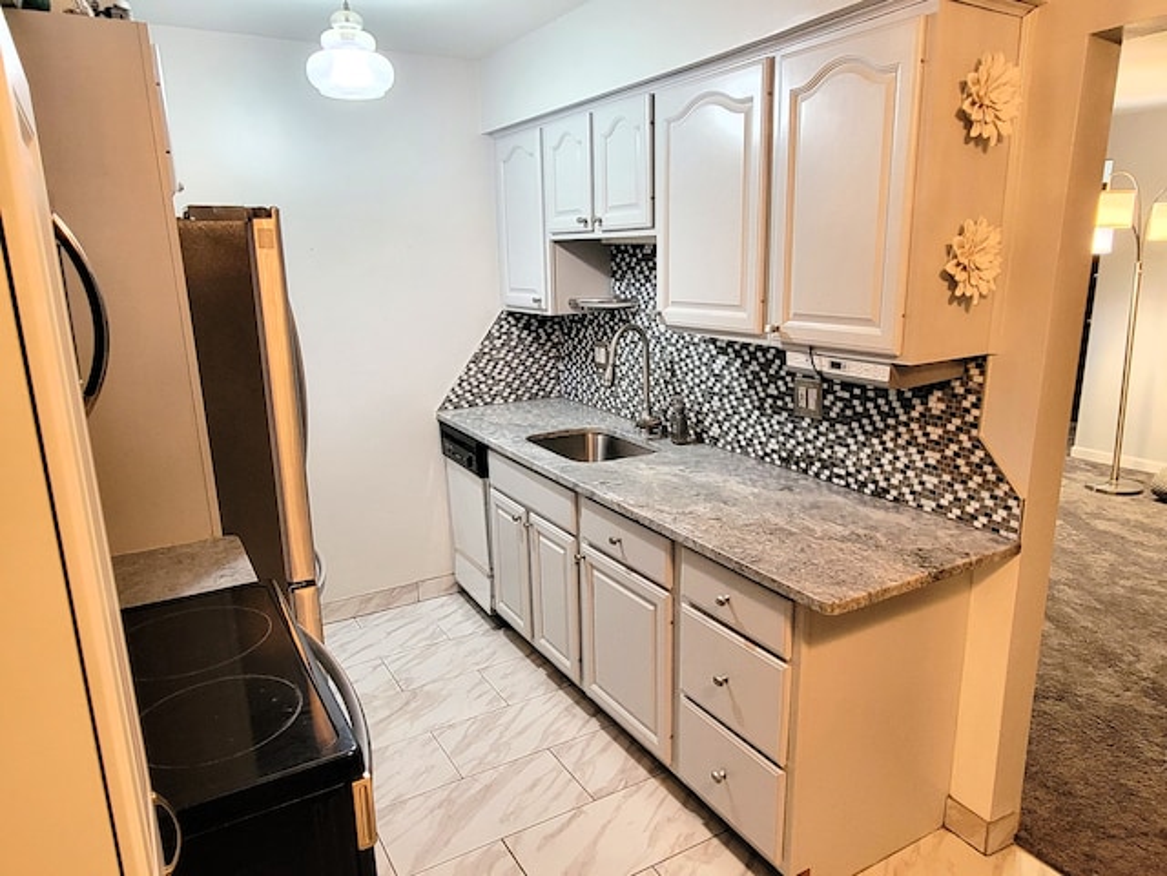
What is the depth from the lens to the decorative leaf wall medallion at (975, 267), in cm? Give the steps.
Opposite edges: (982, 216), (964, 304)
Real size across the view ≈ 21.1 cm
Size in the image = √((982 - 964)² + (304 - 216)²) = 90 px
Focal length ≈ 780 px
Distance from the camera = focal length · real size / size in the image = 780 · 21.1 / 90 = 182.9 cm
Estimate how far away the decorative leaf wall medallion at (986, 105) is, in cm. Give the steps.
Opposite edges: (995, 52), (987, 147)
Real size across the view ≈ 21.6 cm
Size in the image = √((995 - 987)² + (147 - 52)²) = 95 px
Distance from the camera = focal length · real size / size in the image = 780 · 21.6 / 95 = 177.3 cm
